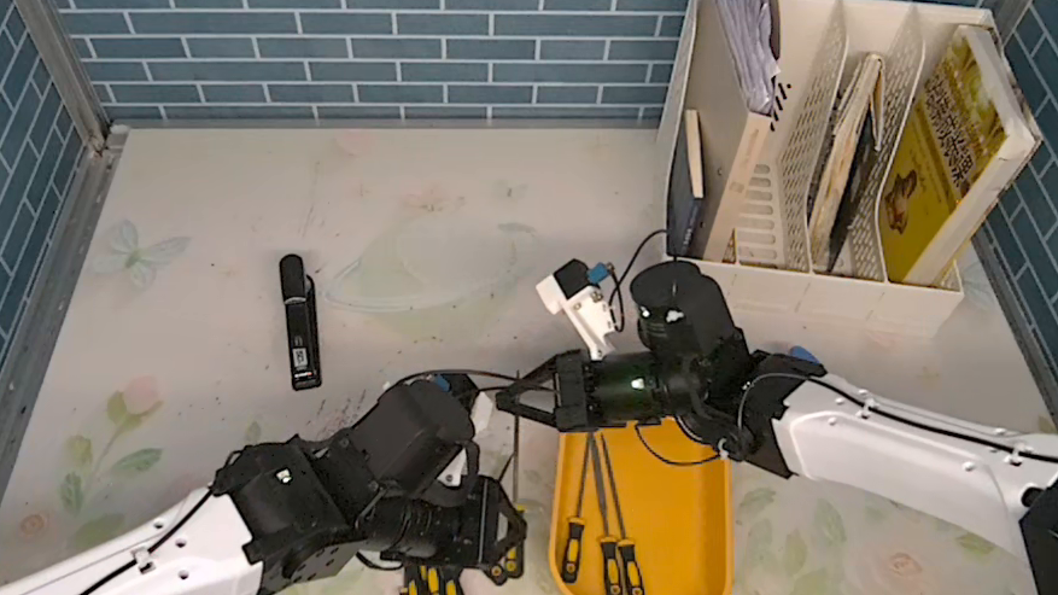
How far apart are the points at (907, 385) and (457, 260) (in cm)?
53.4
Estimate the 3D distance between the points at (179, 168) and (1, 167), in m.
0.218
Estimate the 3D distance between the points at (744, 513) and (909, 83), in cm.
49.0
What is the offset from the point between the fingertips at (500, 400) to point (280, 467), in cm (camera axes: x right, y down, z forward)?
-14.3, -1.2, -24.6
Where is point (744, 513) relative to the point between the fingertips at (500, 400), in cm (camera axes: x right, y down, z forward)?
24.8, 13.4, 8.8
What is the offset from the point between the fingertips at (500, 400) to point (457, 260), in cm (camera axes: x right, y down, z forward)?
-4.8, -10.9, 28.8
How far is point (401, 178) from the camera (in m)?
1.186
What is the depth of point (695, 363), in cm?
67.1
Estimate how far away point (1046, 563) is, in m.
0.452
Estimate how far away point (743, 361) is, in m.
0.694
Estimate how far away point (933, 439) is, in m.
0.538
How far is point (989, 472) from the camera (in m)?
0.499
